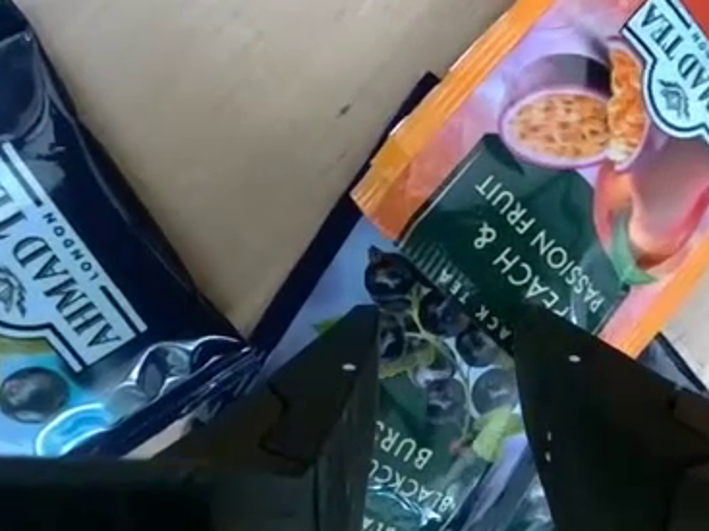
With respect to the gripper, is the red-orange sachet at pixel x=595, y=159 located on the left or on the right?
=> right
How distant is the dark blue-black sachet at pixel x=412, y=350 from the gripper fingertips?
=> 4 mm
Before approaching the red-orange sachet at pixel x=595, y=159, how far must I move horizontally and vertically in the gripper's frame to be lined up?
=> right by 30 mm, up by 28 mm
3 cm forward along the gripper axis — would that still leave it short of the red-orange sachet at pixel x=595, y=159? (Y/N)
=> N
